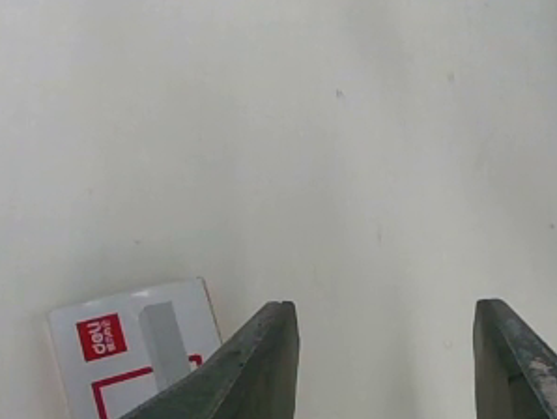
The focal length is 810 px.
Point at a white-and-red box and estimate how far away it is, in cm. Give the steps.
Location: (133, 337)
Edges: (60, 375), (217, 332)
Size in pixels = √((217 - 60)² + (375 - 332)²) = 163 px
Actual size ≈ 3.8 cm
Depth = focal length · actual size / size in pixels = 810 · 3.8 / 163 = 18.9 cm
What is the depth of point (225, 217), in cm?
23.1
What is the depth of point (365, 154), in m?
0.26
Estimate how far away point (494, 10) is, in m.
0.30
